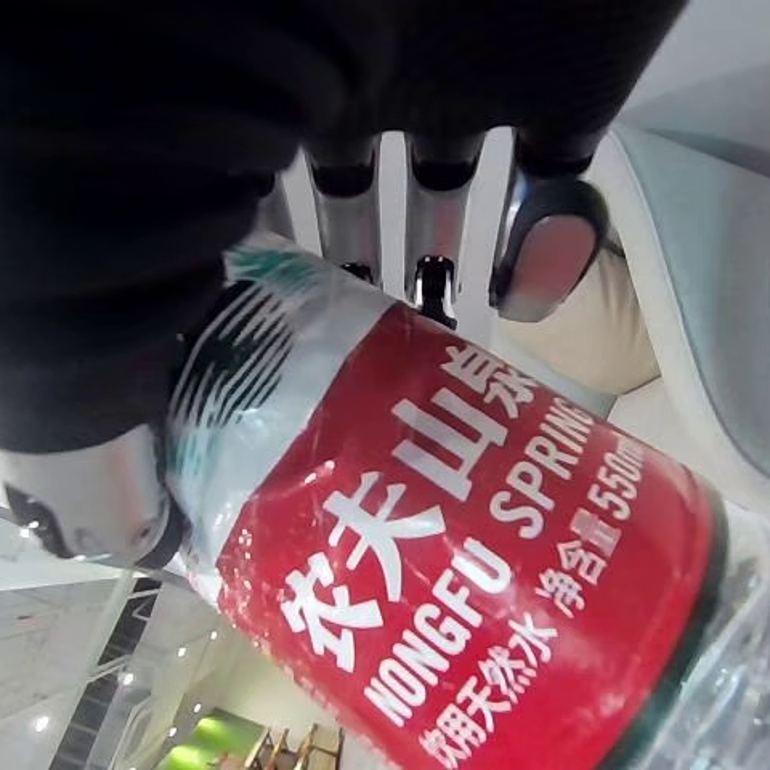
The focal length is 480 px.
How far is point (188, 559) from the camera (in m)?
0.084
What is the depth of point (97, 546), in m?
0.075
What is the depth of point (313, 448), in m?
0.073
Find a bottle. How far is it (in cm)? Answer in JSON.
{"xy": [504, 586], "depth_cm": 6.4}
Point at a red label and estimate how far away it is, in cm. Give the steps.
Position in the image: (472, 565)
Edge pixels: (279, 464), (656, 682)
Size in pixels = sqrt((656 - 279)^2 + (682 - 464)^2) = 435 px
Real size ≈ 5.7 cm
Depth = focal length * real size / size in pixels = 480 * 5.7 / 435 = 6.3 cm
